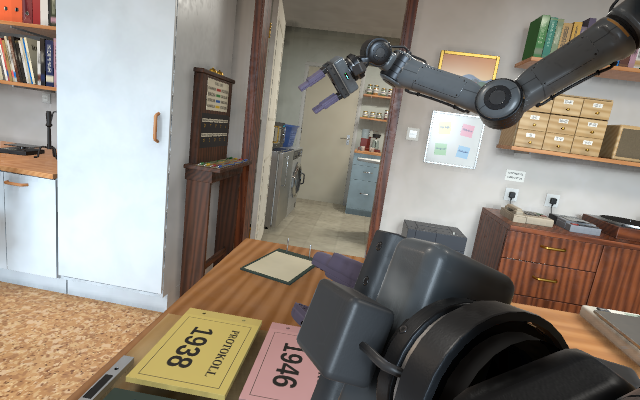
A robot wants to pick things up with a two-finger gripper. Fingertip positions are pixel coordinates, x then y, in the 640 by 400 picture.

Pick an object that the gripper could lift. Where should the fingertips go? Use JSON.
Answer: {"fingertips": [[437, 302], [536, 376]]}

